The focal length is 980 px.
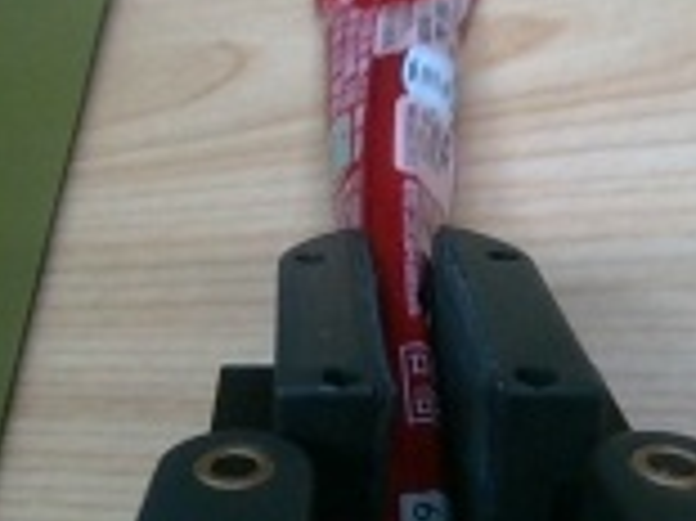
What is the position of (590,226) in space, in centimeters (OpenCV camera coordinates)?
(3.3, -0.5, 13.4)

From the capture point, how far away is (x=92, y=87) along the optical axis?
0.563 ft

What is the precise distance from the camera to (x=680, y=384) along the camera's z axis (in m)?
0.120

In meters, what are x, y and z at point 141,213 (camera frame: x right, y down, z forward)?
(-0.033, -0.007, 0.153)

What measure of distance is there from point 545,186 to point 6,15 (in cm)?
8.2

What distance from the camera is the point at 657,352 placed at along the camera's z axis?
122 millimetres

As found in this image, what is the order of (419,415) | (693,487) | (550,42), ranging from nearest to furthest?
1. (693,487)
2. (419,415)
3. (550,42)

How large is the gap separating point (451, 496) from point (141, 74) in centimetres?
11.0

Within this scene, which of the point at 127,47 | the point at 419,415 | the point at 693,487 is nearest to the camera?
the point at 693,487

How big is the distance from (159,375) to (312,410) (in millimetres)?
65

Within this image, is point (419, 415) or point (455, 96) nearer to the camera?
point (419, 415)

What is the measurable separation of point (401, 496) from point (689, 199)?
0.221 ft

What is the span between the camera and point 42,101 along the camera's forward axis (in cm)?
15.1

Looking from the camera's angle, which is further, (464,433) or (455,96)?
(455,96)

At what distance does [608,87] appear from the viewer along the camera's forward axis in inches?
5.74

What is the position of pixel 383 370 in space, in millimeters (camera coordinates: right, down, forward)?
(3, 9, 79)

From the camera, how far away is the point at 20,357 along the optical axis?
143mm

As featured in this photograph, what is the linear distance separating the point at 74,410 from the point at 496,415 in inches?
3.16

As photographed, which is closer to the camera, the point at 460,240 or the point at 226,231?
the point at 460,240

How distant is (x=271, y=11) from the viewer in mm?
171

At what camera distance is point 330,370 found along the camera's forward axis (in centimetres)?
7.9

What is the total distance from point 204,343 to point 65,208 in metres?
0.038

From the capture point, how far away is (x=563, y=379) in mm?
76
